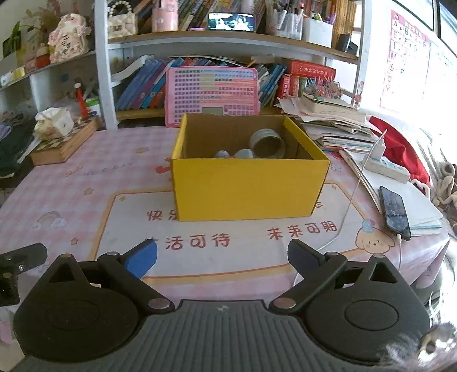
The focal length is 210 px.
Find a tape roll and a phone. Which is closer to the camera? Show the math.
Tape roll: at (267, 143), depth ≈ 47.9 cm
Phone: at (396, 212), depth ≈ 34.8 cm
Compare the depths: 34.8 < 47.9
Closer: phone
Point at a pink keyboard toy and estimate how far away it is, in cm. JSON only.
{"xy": [213, 94], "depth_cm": 66.7}
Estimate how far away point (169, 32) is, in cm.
52.3
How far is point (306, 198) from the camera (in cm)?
33.8
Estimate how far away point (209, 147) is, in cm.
49.8
